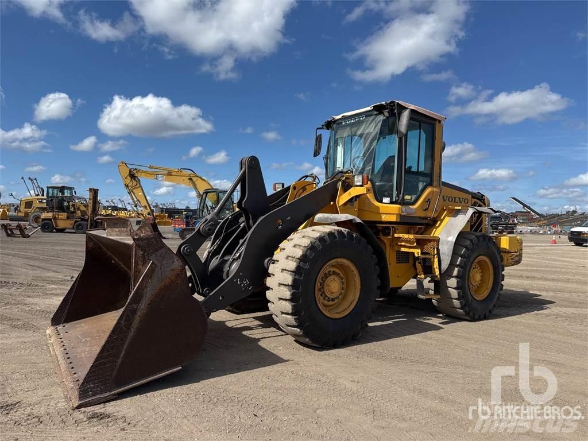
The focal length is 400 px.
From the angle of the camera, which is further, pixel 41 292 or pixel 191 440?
pixel 41 292

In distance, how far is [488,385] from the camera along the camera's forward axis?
3668 millimetres

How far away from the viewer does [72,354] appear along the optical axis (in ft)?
12.0

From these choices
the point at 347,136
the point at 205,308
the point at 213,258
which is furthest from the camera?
the point at 347,136

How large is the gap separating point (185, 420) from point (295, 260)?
1831mm

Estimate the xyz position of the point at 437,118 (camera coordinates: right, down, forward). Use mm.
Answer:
(2301, -1630, 6414)

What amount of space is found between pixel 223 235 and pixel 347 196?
173 centimetres

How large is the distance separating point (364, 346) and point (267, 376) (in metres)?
1.42

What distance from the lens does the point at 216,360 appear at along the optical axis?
159 inches

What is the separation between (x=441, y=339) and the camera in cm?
503

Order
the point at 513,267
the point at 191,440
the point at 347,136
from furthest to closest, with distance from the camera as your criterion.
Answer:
the point at 513,267
the point at 347,136
the point at 191,440

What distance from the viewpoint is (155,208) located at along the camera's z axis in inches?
1136

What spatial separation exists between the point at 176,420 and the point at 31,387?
1409mm

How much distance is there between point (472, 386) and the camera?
12.0ft

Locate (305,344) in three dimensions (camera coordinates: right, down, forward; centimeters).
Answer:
(13, 138, 447)

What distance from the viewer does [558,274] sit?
1174 cm

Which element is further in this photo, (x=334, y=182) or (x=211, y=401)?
(x=334, y=182)

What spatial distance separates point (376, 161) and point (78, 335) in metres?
4.37

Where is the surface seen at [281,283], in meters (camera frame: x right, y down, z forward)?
(-0.13, 0.66, 4.17)

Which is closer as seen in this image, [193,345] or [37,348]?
[193,345]

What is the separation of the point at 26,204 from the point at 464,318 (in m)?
35.9

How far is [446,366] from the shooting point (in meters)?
4.10

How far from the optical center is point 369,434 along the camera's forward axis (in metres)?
2.82
